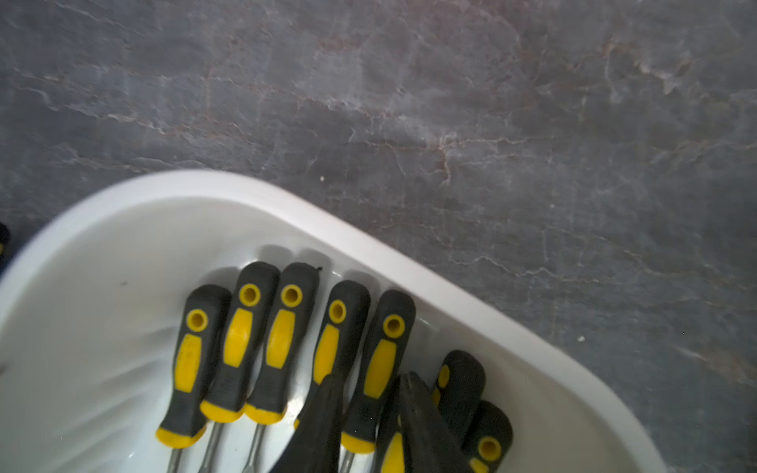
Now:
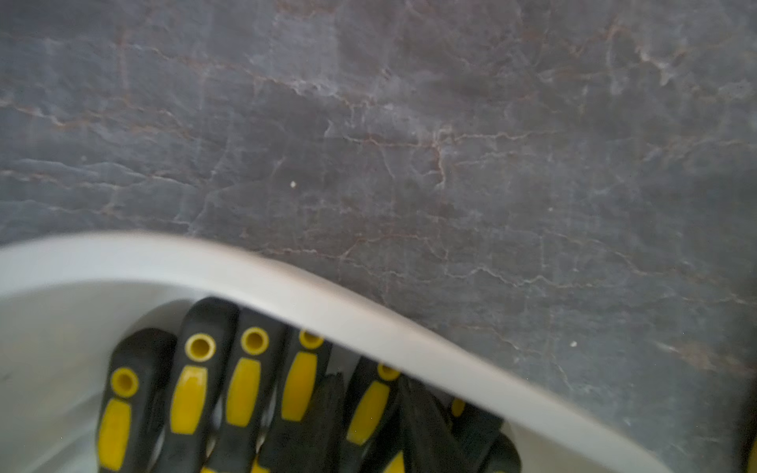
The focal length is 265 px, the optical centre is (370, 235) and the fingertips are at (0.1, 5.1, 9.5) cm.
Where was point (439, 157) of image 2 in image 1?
[445, 159]
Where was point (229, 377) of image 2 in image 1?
[270, 326]
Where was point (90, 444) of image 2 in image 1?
[164, 370]
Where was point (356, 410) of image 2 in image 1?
[369, 366]
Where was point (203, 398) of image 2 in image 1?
[248, 338]
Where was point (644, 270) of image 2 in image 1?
[658, 270]
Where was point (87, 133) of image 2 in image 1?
[179, 139]
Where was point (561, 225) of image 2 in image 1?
[563, 221]
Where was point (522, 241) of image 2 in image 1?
[524, 234]
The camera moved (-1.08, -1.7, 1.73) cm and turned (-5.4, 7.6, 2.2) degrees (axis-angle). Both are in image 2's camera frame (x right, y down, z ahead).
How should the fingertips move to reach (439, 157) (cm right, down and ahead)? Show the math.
Match in image 1: (445, 159)
Lens distortion: small
With the camera's turn undone = (445, 159) rotated by (5.4, -7.6, -2.2) degrees = (407, 131)
Parallax in x = 407 - 439 = -32 px
Pixels from centre = 407 - 370 = 37 px
Depth = (focal length * move right - pixels from centre * move ahead) / parallax = (265 * (-1.08) - 37 * 1.73) / (-32) = (-286.2 - 64.01) / (-32) = -350.21 / (-32) = 10.9 cm
Right of the camera ≈ 2.8 cm
Down from the camera ≈ -3.0 cm
Offset = (right, down, depth) - fingertips = (2.8, -3.0, 10.9) - (0.1, 5.1, 9.5) = (2.7, -8.1, 1.4) cm
Is that point where the fingertips would close? no
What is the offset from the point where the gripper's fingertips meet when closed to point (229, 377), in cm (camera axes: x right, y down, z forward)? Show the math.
Match in image 1: (270, 326)
Lens distortion: small
With the camera's turn undone = (270, 326) rotated by (5.4, -7.6, -2.2) degrees = (234, 308)
Parallax in y = 308 - 377 = -69 px
Pixels from centre = 308 - 235 = 73 px
Depth = (focal length * move down - pixels from centre * move ahead) / parallax = (265 * (-1.7) - 73 * 1.73) / (-69) = (-450.5 - 126.29) / (-69) = -576.79 / (-69) = 8.4 cm
Right of the camera ≈ -4.5 cm
Down from the camera ≈ 4.2 cm
Offset = (right, down, depth) - fingertips = (-4.5, 4.2, 8.4) - (0.1, 5.1, 9.5) = (-4.6, -0.9, -1.1) cm
Is that point where the fingertips would close? maybe
